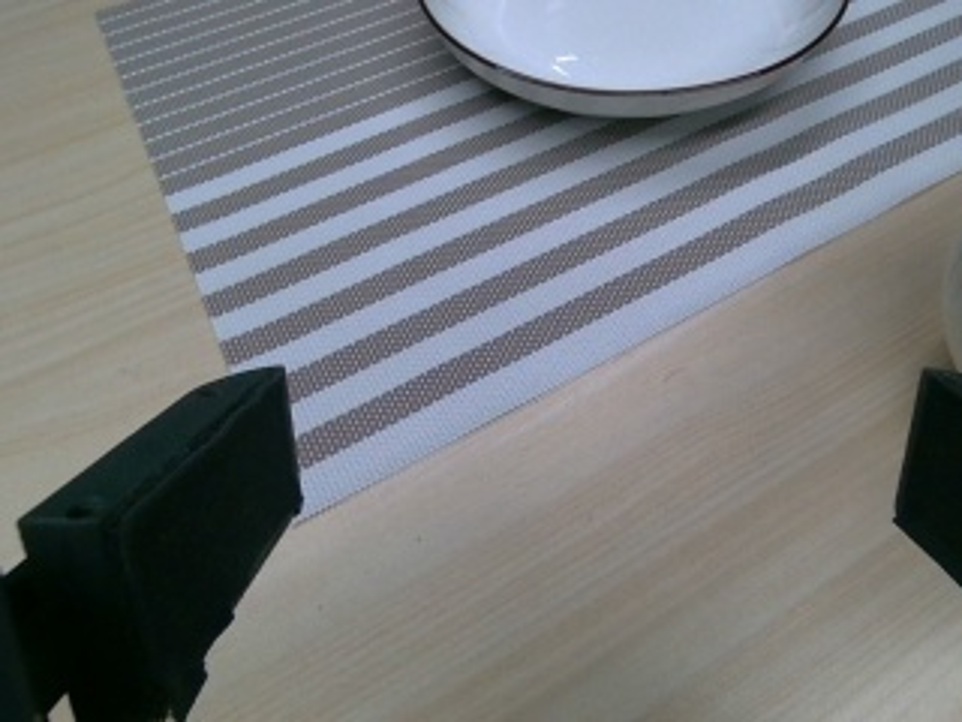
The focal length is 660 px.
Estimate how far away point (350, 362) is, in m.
0.212
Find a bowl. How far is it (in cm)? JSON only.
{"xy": [614, 58], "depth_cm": 28.0}
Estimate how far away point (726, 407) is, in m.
0.200
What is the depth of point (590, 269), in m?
0.229
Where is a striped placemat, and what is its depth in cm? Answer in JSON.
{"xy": [446, 239], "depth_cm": 23.8}
